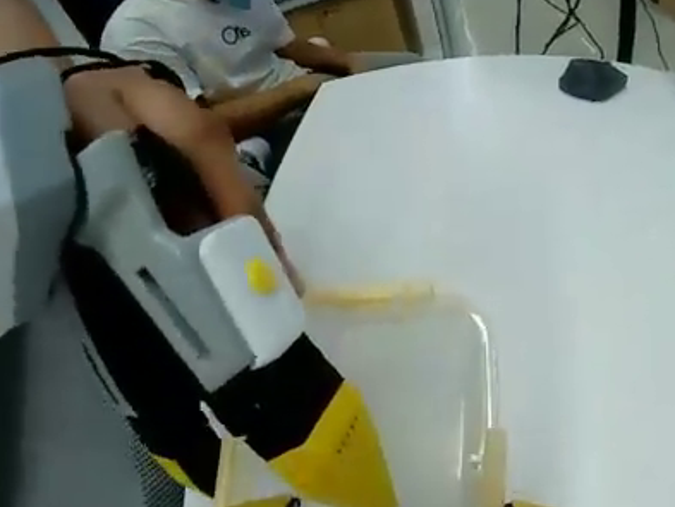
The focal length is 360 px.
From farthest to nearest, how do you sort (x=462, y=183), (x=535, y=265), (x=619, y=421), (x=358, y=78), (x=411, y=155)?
1. (x=358, y=78)
2. (x=411, y=155)
3. (x=462, y=183)
4. (x=535, y=265)
5. (x=619, y=421)

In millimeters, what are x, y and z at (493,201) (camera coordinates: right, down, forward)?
(118, -44, 261)

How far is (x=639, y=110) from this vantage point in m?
0.277

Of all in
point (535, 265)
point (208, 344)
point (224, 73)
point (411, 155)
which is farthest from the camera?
point (224, 73)

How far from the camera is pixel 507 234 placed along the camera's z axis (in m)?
0.238

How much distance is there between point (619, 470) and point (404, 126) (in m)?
0.355

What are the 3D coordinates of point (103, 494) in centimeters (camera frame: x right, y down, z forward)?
(-18.6, 16.2, 18.4)

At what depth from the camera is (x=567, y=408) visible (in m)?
0.155

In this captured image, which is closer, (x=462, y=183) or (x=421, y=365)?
(x=421, y=365)

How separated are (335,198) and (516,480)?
26.5 centimetres

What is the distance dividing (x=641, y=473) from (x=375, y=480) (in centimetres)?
15.7

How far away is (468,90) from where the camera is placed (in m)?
0.378

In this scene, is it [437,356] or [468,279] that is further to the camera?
[468,279]

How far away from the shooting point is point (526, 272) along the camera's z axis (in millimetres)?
215

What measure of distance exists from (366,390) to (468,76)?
0.395m

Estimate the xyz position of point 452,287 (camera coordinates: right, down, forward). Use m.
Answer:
(0.075, 0.022, 0.228)

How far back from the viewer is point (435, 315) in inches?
8.70

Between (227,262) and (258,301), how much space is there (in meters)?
0.012

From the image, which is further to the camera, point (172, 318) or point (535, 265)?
point (535, 265)

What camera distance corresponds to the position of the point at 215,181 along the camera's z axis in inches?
4.22

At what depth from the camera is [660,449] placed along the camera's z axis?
11.5cm

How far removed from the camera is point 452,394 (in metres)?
0.186

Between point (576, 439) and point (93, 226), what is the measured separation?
0.738 ft
